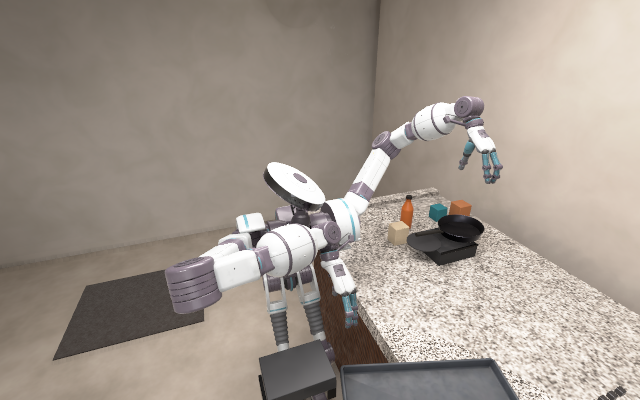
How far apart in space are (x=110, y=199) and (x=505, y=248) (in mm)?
3477

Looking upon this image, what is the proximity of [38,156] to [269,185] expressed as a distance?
2967 millimetres

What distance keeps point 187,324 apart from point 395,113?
8.609 ft

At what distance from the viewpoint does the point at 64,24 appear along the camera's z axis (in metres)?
2.52

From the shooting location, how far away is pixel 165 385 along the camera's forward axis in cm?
201.3

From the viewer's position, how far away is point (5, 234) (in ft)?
9.81

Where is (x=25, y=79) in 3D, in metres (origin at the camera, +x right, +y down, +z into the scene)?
(-2.417, -0.989, 2.578)

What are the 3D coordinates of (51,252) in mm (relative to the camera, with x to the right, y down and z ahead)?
(-2731, 534, 3196)

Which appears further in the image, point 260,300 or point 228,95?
point 228,95

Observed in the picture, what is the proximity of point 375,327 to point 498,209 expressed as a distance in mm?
1359

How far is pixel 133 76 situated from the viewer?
2819 millimetres

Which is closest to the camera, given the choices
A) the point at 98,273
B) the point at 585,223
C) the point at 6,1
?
the point at 585,223

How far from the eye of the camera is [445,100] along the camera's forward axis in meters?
2.43

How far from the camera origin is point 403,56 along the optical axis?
9.303ft

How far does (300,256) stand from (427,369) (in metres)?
0.66

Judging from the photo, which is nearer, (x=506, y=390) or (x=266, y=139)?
(x=506, y=390)

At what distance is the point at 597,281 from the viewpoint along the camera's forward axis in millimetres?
1620

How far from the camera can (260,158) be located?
3.54 m

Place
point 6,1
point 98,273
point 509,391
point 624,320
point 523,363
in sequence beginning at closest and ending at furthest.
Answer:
point 509,391 → point 523,363 → point 624,320 → point 6,1 → point 98,273

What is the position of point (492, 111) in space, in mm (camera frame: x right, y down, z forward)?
(1125, -577, 2050)

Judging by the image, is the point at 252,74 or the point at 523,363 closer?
the point at 523,363

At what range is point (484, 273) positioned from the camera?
159.2 centimetres

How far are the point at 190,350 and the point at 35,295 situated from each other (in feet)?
5.49
